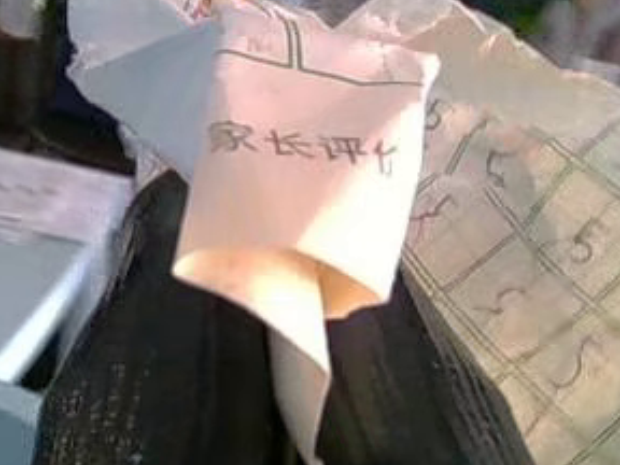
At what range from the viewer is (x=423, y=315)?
6.8 centimetres

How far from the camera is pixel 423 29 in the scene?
0.118m

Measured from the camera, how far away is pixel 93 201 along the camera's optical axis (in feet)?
3.712

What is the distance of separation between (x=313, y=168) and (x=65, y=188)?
1128 millimetres

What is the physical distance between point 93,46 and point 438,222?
4.7cm

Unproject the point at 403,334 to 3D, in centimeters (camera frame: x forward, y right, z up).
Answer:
(6.6, 0.6, -0.7)

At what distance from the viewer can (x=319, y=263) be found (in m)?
0.066

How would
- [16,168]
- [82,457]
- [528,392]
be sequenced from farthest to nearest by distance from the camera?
[16,168]
[528,392]
[82,457]

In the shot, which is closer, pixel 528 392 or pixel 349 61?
pixel 349 61

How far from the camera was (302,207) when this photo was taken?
0.065 m

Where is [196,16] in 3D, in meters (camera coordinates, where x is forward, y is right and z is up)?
(0.087, -0.011, 0.022)

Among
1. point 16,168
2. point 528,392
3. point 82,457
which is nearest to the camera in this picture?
point 82,457

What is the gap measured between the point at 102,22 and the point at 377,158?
0.145 ft

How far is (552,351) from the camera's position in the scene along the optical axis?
109mm

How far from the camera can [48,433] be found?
6.1 centimetres

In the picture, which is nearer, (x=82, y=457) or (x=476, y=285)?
(x=82, y=457)

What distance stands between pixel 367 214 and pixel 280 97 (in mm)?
12

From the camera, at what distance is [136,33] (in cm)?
9.2

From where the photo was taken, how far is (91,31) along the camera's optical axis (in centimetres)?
9.8

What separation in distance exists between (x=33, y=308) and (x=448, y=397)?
89.3cm

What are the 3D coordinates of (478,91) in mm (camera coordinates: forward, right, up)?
(115, 21, 18)
